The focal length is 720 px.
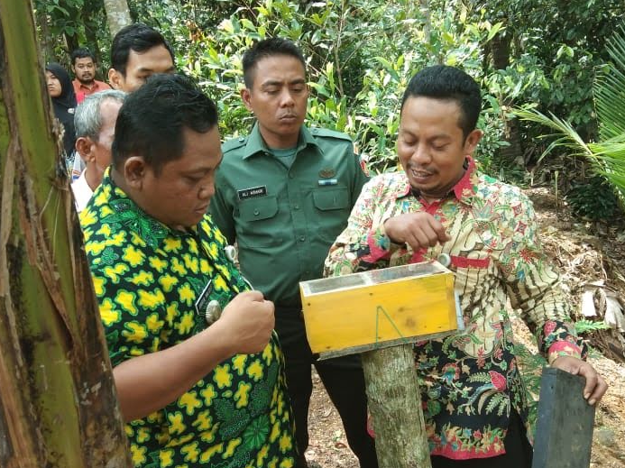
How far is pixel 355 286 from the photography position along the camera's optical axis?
5.33 ft

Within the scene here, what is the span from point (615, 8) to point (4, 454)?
7.79m

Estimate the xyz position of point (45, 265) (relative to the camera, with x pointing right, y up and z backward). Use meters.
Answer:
(-0.30, -0.04, -0.82)

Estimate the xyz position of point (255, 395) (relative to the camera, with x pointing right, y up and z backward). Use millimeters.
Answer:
(-133, -379, -1679)

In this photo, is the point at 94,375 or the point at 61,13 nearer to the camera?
the point at 94,375

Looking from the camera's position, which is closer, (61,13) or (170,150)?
(170,150)

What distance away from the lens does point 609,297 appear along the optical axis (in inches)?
226

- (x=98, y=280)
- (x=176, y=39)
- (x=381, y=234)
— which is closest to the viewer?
(x=98, y=280)

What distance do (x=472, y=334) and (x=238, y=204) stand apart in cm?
108

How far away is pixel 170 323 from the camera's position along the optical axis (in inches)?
59.9

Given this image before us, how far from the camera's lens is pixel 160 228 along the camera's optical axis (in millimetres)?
1583

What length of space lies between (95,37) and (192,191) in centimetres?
624

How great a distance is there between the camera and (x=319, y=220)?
2.62 metres

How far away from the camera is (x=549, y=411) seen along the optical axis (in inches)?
72.5

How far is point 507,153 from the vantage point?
30.5ft

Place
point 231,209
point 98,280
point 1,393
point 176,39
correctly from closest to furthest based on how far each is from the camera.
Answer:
1. point 1,393
2. point 98,280
3. point 231,209
4. point 176,39

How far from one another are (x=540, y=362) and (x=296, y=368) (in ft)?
4.15

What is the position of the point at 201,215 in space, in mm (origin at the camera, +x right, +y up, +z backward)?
(-245, 39, -1608)

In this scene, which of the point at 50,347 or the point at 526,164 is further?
the point at 526,164

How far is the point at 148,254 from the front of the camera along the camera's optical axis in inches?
60.1

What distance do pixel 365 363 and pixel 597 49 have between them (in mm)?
6918

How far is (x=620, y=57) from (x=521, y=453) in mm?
5032

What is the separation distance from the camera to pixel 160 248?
5.13 feet
